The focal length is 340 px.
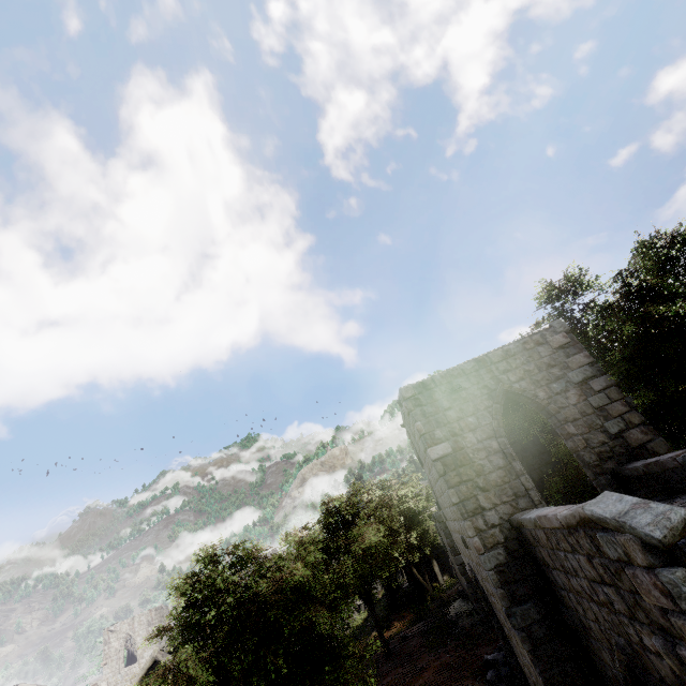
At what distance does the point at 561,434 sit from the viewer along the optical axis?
33.2ft

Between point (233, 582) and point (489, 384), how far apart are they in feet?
30.2

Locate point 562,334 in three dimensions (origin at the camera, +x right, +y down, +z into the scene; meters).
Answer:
(7.22, -0.26, 11.30)

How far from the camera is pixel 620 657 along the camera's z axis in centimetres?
584

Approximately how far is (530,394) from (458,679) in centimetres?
1213

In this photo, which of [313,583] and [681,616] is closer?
[681,616]

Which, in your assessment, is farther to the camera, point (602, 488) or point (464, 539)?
point (464, 539)

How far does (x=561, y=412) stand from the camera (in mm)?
10180

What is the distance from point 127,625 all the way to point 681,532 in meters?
53.3

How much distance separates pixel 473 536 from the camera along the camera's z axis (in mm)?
9188

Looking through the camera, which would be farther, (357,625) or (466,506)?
(357,625)

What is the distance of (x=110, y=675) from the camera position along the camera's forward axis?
119 feet

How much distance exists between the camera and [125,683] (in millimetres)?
35875

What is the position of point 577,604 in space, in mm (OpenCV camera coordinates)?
(4732, 5273, 6930)

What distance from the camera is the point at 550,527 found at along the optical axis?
260 inches

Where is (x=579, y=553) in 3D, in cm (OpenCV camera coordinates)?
(405, 361, 588)

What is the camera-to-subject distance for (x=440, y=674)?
46.0 ft

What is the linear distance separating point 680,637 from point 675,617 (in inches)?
16.6

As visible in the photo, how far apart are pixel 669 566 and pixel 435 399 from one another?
7.26 m

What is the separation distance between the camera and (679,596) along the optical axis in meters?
3.79

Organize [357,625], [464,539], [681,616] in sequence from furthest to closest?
[357,625]
[464,539]
[681,616]

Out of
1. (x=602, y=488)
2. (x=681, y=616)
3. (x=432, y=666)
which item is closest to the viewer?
(x=681, y=616)

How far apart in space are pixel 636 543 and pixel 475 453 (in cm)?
609
